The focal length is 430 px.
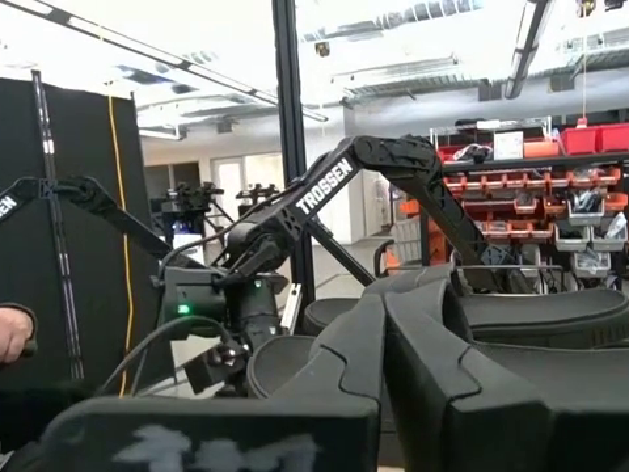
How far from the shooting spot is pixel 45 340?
218.2 centimetres

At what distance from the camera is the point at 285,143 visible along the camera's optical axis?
2.587ft

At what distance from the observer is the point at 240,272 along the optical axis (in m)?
0.473

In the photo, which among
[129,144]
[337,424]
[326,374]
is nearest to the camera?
[337,424]

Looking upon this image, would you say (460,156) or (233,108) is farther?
(233,108)

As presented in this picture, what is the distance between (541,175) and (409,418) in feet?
7.498

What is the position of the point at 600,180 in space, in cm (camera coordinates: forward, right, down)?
(191.0, 135.5, -26.3)

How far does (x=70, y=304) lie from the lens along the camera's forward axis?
2.253m

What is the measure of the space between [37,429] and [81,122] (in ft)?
5.935

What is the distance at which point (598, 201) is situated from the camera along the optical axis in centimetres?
192.1

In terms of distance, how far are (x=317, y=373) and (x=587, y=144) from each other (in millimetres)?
2309

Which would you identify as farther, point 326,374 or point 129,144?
point 129,144

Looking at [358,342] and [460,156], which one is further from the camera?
[460,156]

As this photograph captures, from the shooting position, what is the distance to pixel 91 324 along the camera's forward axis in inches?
91.75

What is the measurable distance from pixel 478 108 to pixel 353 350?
197.28 inches

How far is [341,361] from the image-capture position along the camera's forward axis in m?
0.068

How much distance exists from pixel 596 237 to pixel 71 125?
2675 mm

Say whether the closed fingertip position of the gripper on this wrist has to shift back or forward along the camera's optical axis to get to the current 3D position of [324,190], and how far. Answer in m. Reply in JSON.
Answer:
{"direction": "forward", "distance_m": 0.428}

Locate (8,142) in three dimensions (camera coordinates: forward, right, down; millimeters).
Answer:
(2041, -1425, -437)

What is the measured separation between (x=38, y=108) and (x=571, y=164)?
2.596 metres

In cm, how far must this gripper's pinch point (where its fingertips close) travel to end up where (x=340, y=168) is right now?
44.9

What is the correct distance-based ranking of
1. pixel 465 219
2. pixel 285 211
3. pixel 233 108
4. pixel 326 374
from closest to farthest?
pixel 326 374 → pixel 285 211 → pixel 465 219 → pixel 233 108

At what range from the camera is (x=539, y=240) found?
6.786 feet

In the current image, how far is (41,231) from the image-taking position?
2203 millimetres

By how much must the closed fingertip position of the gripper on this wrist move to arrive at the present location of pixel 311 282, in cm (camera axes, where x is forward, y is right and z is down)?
(71.3, -2.2, 7.1)

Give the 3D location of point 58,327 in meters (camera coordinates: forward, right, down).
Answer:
(2.227, -1.311, 0.468)

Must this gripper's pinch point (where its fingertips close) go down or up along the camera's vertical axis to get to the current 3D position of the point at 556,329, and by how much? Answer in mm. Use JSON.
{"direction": "down", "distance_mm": 47}
